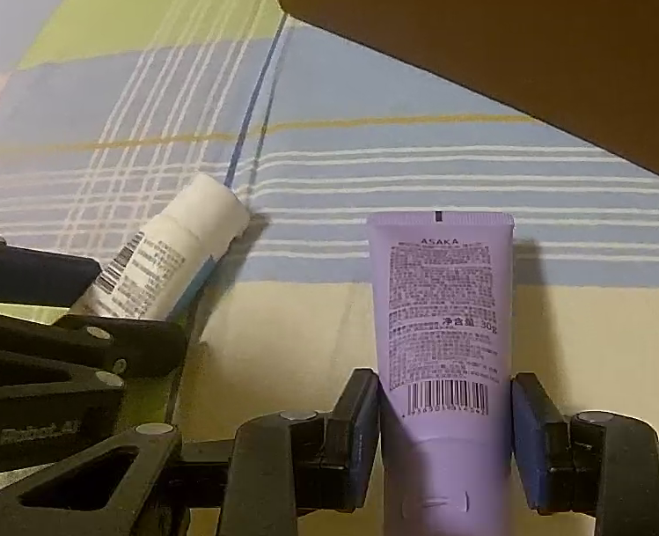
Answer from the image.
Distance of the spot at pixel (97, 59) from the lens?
342mm
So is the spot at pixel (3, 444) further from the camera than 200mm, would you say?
no
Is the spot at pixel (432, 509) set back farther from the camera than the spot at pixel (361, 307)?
no
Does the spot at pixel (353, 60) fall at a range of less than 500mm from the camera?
yes
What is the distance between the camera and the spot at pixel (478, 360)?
136mm
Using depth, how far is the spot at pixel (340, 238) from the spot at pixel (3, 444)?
142mm
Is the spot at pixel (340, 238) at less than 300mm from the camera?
yes
